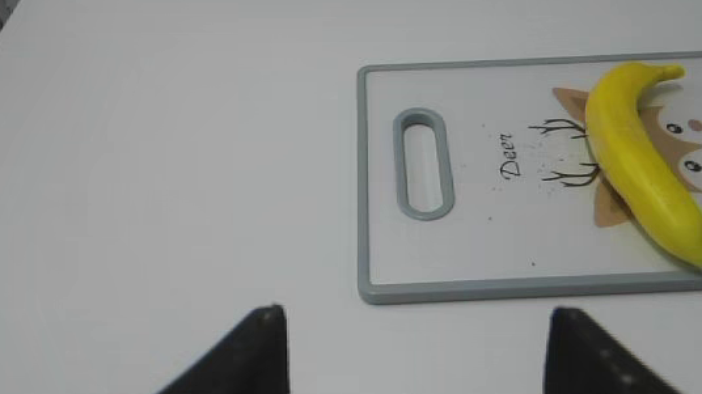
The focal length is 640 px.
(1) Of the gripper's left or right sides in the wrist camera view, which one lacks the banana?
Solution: left
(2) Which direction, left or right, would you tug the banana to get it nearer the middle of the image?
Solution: left
